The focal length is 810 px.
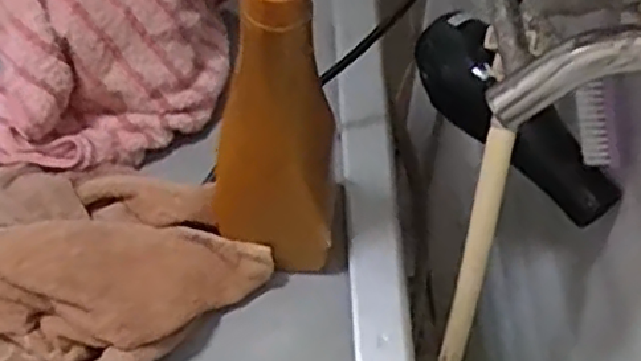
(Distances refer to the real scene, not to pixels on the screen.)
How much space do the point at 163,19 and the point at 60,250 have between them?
0.655ft

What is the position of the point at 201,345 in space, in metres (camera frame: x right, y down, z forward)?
(-0.085, 0.119, 0.576)

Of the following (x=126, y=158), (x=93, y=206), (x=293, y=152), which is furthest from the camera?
(x=126, y=158)

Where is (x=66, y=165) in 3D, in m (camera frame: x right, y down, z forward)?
(-0.190, -0.009, 0.627)

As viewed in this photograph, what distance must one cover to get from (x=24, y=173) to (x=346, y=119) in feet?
0.843

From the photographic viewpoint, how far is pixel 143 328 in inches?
21.11

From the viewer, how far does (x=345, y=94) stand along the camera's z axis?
2.261 ft

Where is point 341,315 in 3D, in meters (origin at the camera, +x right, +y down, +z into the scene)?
(0.015, 0.101, 0.595)

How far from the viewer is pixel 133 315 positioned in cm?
53.8

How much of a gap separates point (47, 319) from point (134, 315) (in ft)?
0.250

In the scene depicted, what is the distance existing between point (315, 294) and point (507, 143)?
0.183 meters

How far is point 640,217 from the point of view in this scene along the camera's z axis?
2.111 ft

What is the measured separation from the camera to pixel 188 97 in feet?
2.175

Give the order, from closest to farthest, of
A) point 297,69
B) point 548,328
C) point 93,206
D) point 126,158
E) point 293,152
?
point 297,69, point 293,152, point 93,206, point 126,158, point 548,328

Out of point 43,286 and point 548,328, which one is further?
point 548,328

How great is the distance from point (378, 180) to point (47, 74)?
0.846 ft

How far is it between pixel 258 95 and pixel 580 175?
0.320 meters

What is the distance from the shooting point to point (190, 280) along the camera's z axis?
0.554m

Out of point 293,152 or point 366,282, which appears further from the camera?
point 366,282

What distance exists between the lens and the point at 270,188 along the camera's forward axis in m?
0.555

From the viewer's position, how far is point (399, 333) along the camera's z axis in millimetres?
576

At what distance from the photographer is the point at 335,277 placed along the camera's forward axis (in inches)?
23.97

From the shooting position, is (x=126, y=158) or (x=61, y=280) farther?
(x=126, y=158)
